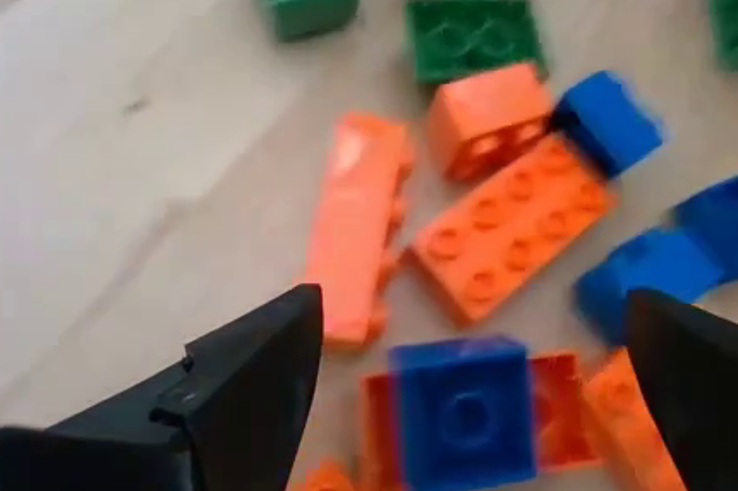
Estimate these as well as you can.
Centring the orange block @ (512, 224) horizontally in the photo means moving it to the left.
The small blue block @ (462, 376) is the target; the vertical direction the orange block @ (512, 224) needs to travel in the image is down.
